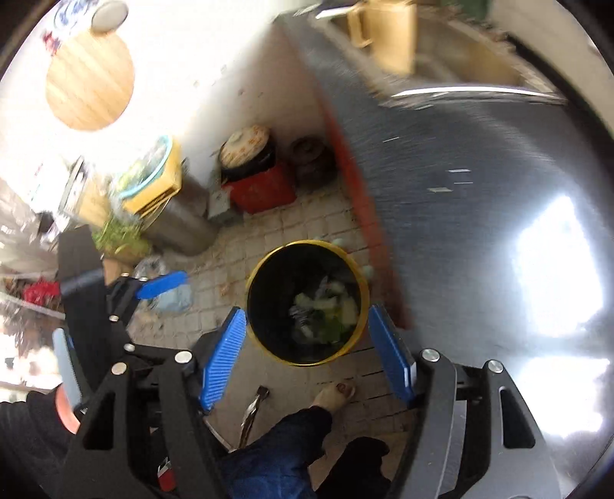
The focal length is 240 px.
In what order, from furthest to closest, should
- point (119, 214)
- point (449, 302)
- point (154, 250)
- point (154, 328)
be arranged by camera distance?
1. point (154, 328)
2. point (154, 250)
3. point (119, 214)
4. point (449, 302)

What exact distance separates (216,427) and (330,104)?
1265 millimetres

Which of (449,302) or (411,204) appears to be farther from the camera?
(411,204)

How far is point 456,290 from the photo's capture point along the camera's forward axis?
0.466 ft

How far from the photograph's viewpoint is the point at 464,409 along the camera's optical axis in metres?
0.108

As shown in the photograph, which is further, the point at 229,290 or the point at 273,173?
the point at 229,290

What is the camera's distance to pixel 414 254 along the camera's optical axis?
0.159 m

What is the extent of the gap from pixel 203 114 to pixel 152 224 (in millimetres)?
508

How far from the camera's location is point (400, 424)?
675 millimetres

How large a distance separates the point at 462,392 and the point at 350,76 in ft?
1.097

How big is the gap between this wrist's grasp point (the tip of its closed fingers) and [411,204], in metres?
0.116

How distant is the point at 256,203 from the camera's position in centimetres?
105.6

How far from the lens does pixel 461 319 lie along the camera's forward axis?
0.135 meters

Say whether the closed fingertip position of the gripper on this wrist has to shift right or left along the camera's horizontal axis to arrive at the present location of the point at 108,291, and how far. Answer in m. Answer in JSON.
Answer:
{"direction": "left", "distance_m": 0.201}

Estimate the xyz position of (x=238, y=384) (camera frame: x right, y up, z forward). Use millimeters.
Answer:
(-310, -585, 885)

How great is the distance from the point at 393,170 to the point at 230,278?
1000mm

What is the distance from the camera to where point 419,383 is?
6.6 cm

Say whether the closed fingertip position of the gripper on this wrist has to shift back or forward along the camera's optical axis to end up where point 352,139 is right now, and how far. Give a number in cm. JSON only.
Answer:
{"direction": "forward", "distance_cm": 7.6}

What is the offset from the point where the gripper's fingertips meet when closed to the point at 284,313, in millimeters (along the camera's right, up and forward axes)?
(-68, -136, 511)

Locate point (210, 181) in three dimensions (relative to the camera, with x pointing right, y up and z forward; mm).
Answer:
(-505, 362, 1100)

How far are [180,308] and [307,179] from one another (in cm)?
87.2

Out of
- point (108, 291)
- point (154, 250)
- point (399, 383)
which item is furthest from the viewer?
point (154, 250)

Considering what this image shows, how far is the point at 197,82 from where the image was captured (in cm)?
65.0

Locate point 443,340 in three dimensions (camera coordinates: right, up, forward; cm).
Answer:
(9.3, -6.1, 13.5)

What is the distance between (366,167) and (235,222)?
1.012 meters

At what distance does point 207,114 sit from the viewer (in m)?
0.808

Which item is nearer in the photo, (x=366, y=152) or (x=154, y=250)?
(x=366, y=152)
